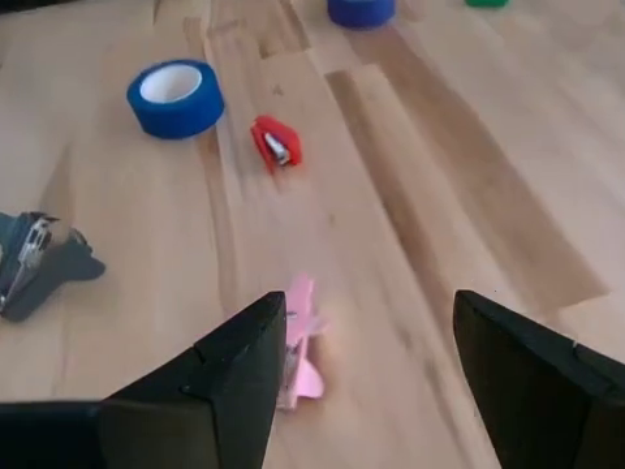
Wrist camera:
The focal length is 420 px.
Operator: Turn this picture upside down. Is the blue tape roll at <176, 98> then on the right or left of the small red stapler at <275, 142>?
Robot: right
Operator: Which way do you tap the blue tape roll at <176, 98>, right or left in this view, to close the gap between it and the pink stapler remover at <298, 347>?
Robot: right
Operator: If y coordinates were measured upward from the bottom edge of the photo, which of the pink stapler remover at <298, 347> or the blue tape roll at <176, 98> would have the larger y?
Robot: the blue tape roll
Operator: A list sorted from nearest to farthest from the camera puts the blue tape roll at <176, 98> before the pink stapler remover at <298, 347>. Is that order correct or wrong?
Robot: wrong
Operator: If a printer prints this photo starting from its bottom edge, which of the blue tape roll at <176, 98> or the pink stapler remover at <298, 347> gets printed first?
Robot: the pink stapler remover
